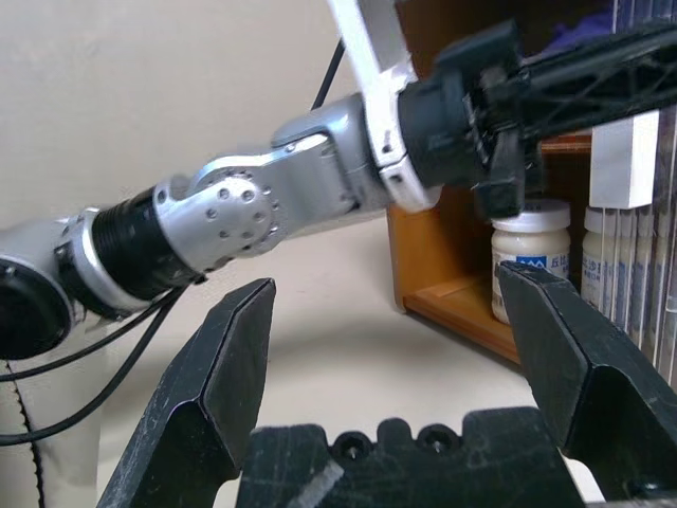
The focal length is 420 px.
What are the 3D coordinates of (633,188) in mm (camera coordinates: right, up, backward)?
(144, 31, -198)

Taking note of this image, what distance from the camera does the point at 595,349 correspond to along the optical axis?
2.71 inches

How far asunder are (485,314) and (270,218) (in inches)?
9.15

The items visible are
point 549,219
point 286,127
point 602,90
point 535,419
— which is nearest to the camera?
point 535,419

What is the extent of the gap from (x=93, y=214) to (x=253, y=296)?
165mm

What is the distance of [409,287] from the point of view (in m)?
0.394

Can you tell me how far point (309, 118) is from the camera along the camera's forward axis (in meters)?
0.192

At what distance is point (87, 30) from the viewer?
0.624 meters

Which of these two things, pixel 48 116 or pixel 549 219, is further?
pixel 48 116

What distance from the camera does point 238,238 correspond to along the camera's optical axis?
204 millimetres

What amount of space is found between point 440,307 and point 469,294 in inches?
2.00

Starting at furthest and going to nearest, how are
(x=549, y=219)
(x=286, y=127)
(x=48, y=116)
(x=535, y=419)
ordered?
1. (x=48, y=116)
2. (x=549, y=219)
3. (x=286, y=127)
4. (x=535, y=419)

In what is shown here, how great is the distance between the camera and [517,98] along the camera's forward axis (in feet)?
0.510

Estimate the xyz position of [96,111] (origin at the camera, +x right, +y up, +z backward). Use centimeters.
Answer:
(-37.5, 22.3, -64.5)

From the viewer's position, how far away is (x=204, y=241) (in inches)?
7.97

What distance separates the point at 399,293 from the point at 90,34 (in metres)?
0.618

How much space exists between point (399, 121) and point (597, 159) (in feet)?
0.388

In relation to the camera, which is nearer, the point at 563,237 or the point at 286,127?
the point at 286,127

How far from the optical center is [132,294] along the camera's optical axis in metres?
0.216

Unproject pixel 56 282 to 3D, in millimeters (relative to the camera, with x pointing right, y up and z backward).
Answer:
(-139, -14, -205)

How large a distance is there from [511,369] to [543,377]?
0.815ft

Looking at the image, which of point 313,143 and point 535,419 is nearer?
point 535,419

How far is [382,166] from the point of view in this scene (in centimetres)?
17.6
